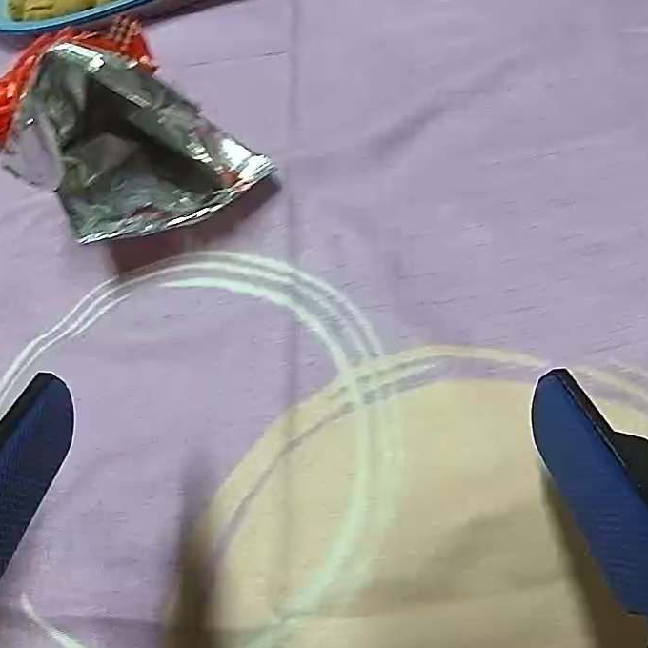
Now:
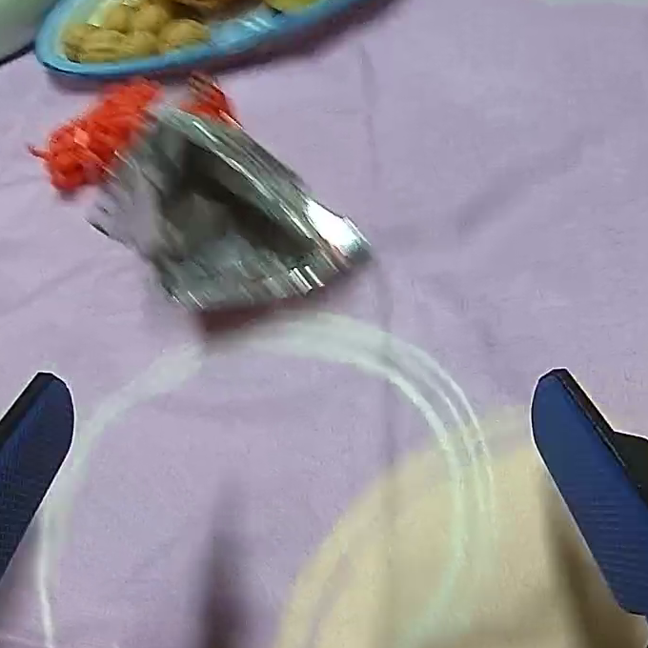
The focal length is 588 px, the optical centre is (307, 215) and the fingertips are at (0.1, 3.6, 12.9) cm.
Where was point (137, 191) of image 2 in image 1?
[40, 129]
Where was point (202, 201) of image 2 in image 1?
[116, 141]
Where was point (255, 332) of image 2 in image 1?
[165, 268]
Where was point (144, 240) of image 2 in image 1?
[52, 180]
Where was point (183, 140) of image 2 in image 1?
[86, 77]
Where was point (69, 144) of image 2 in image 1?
[1, 98]
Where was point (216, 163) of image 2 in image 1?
[124, 102]
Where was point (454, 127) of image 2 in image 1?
[381, 62]
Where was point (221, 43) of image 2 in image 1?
out of view
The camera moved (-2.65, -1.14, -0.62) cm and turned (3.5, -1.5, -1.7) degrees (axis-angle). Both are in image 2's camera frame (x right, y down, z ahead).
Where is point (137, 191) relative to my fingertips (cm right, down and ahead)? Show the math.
In image 1: (40, 129)
Lens distortion: too large to triangulate
Depth ≈ 19.1 cm
Right of the camera ≈ -5.7 cm
Down from the camera ≈ -0.8 cm
From the fingertips = (right, down, depth) - fingertips = (-5.7, -0.8, 19.1) - (0.1, 3.6, 12.9) = (-5.8, -4.4, 6.2) cm
Between the fingers? no
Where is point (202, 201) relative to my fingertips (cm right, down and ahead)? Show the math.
In image 1: (116, 141)
Lens distortion: too large to triangulate
Depth ≈ 21.5 cm
Right of the camera = (x - centre x) * depth / focal length = (202 - 307) * 21.5 / 588 = -3.8 cm
Down from the camera = (y - centre y) * depth / focal length = (201 - 215) * 21.5 / 588 = -0.5 cm
From the fingertips = (right, down, depth) - fingertips = (-3.8, -0.5, 21.5) - (0.1, 3.6, 12.9) = (-3.9, -4.1, 8.6) cm
Between the fingers? no
